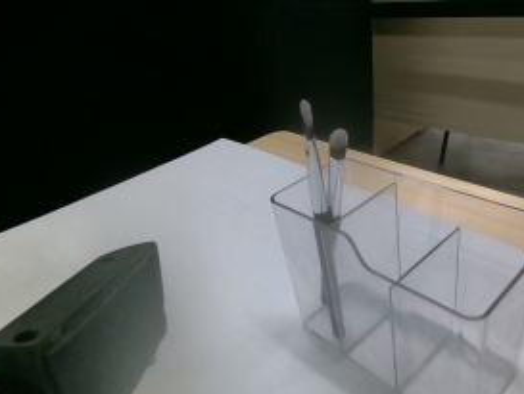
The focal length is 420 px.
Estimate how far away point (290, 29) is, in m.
1.03
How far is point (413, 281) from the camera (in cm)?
20.0
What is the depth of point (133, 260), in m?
0.08
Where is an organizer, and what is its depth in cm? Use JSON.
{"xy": [413, 271], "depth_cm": 19.7}
